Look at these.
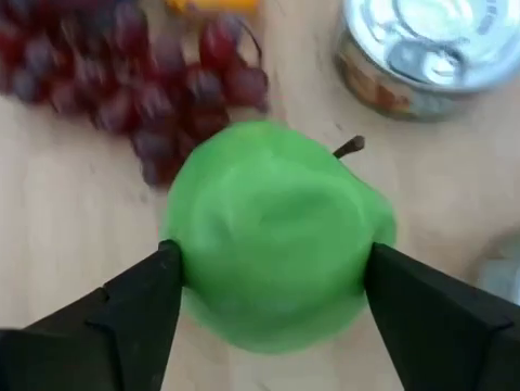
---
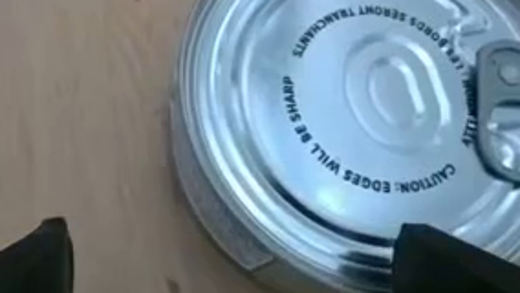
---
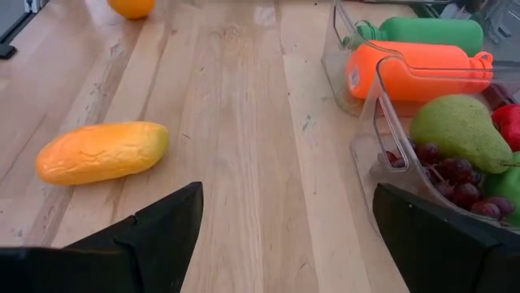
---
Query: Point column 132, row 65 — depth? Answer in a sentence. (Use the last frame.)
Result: I'd estimate 15.1 in.
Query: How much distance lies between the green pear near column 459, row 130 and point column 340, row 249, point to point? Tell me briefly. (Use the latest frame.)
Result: Roughly 6.5 in.
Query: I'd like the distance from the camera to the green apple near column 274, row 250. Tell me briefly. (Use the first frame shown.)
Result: Somewhere near 3.6 in.
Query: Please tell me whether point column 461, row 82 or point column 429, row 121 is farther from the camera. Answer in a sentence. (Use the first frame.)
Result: The more distant is point column 429, row 121.
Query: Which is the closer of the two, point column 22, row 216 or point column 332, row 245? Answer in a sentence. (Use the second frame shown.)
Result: That would be point column 332, row 245.
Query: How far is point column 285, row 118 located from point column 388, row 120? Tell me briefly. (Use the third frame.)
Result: Best guess: 5.7 in.
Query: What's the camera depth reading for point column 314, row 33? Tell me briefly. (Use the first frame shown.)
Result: Looks like 7.3 in.
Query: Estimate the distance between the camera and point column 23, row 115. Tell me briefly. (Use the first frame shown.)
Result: Around 7.2 in.
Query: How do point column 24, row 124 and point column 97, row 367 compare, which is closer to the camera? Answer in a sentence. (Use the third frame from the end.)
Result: Pretty sure it's point column 97, row 367.
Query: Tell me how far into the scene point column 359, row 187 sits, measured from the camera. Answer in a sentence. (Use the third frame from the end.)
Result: The depth is 4.1 in.
